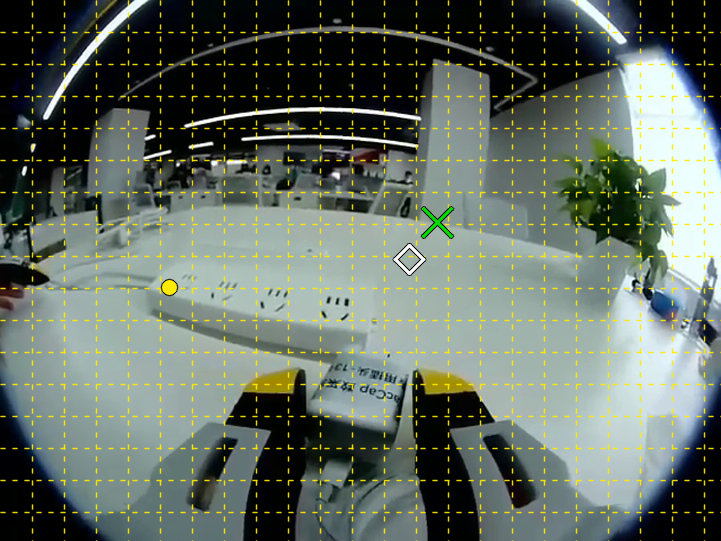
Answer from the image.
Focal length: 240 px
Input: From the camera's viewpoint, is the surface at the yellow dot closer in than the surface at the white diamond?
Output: yes
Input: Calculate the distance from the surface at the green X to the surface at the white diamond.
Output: It's about 2.56 meters.
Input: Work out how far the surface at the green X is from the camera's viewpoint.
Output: Close to 2.77 meters.
